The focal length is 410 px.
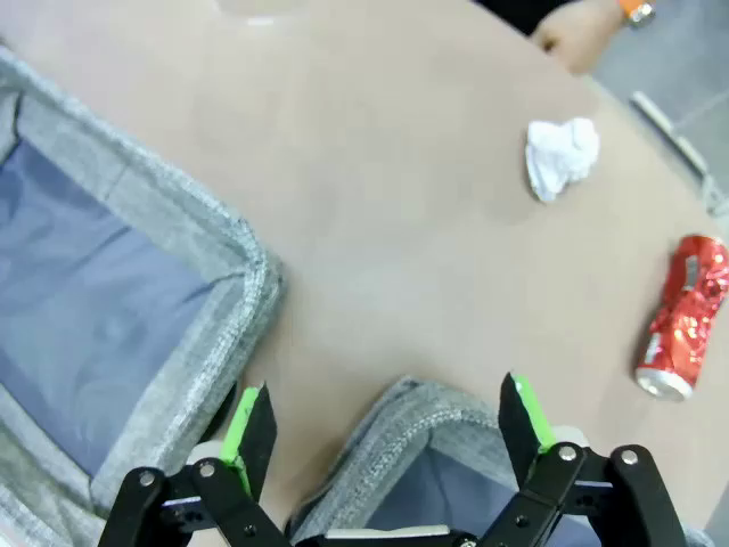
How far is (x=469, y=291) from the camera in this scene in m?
0.26

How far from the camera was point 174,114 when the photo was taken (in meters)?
0.25

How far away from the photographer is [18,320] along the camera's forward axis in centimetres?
21.8

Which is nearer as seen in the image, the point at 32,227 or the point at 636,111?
the point at 32,227

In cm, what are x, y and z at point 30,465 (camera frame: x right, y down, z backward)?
(-22.0, 12.0, -19.1)

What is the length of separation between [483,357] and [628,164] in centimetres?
21.4

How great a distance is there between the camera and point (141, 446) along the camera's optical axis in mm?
215

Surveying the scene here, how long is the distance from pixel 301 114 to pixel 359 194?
0.229 ft

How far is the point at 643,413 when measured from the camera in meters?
0.27

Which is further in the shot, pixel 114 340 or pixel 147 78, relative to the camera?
pixel 147 78

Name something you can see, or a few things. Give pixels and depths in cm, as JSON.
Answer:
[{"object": "red can", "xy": [681, 316], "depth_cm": 24.3}, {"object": "paper ball", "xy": [559, 156], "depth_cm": 26.3}]

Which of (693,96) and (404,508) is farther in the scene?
(693,96)

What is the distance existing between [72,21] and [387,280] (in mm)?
366

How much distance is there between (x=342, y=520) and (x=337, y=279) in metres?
0.14

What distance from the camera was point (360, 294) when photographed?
0.25 m

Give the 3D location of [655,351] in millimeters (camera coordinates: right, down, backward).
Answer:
(212, 49, -246)

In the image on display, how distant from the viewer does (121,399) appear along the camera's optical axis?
0.22 m

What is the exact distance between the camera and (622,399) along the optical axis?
10.53 inches
